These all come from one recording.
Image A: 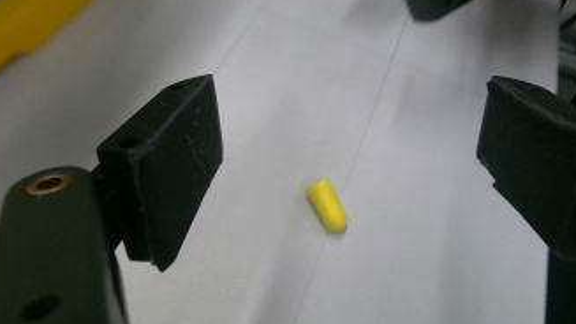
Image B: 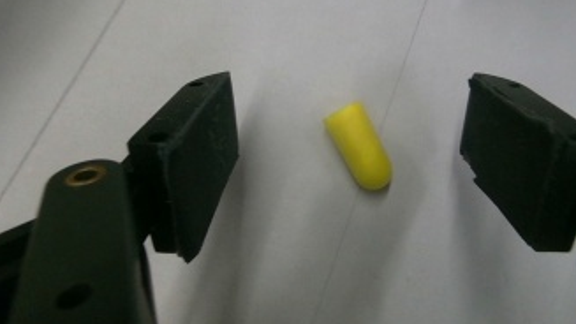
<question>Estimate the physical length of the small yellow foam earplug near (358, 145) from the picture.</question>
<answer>around 0.025 meters</answer>
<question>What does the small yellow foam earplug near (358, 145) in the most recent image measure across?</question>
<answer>around 0.012 meters</answer>
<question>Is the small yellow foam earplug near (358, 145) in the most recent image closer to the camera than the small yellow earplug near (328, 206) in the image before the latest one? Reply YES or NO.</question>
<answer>YES</answer>
